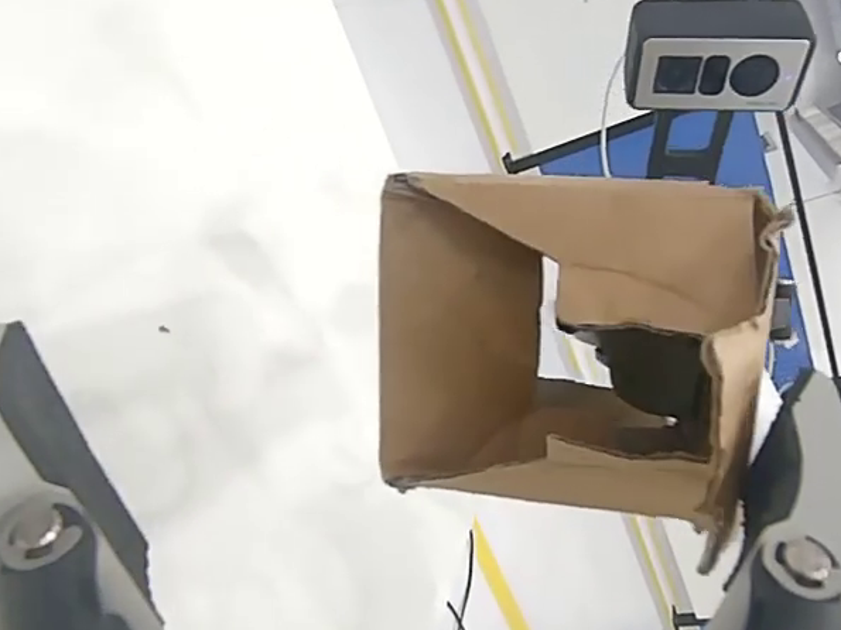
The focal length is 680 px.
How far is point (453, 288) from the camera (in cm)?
16.3
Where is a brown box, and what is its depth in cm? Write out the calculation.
Location: (666, 273)
Edge pixels: (541, 500), (589, 179)
Apparent span = √((589 − 541)² + (500 − 179)²) = 325 px
True span ≈ 7.6 cm
Depth = focal length × true span ÷ apparent span = 680 × 7.6 ÷ 325 = 15.9 cm
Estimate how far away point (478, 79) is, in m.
2.898
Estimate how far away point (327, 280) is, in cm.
49.5
